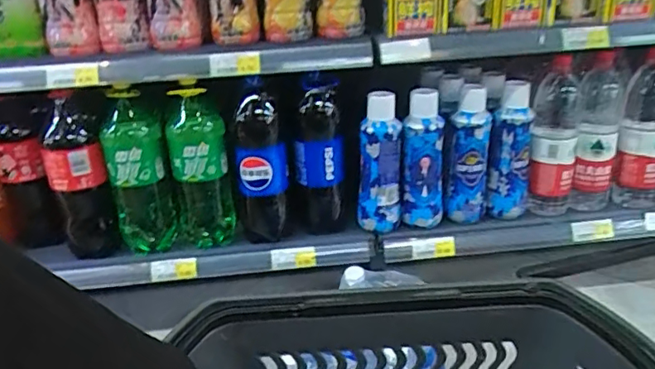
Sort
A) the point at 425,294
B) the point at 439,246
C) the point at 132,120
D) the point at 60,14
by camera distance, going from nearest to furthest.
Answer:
the point at 425,294 → the point at 60,14 → the point at 132,120 → the point at 439,246

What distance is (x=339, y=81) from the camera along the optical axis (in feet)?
3.399

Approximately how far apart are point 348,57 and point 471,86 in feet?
0.880

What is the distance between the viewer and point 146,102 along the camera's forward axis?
3.292 feet

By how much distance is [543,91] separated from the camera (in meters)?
1.123

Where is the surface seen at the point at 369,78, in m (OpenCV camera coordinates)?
(0.079, -0.199, 1.029)

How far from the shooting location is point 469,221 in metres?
1.168

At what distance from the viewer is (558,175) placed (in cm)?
117.1

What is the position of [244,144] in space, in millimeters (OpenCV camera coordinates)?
(-158, -77, 1047)

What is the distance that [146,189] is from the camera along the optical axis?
3.379 ft

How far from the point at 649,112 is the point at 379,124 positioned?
24.43 inches

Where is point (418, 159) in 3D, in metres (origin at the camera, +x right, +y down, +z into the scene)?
(0.181, -0.050, 1.092)

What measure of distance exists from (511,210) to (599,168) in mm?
197

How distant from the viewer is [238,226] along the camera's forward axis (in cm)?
113.6

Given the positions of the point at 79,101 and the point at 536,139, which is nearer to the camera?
the point at 79,101

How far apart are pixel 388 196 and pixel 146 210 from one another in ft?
1.546

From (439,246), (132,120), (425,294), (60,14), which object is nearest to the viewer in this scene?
(425,294)

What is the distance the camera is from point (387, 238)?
3.700 feet

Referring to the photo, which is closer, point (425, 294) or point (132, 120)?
point (425, 294)

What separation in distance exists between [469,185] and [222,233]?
517mm

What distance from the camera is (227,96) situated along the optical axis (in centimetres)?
101.0

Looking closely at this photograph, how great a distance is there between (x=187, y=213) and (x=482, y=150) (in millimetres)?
604

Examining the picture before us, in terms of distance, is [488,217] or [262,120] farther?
[488,217]
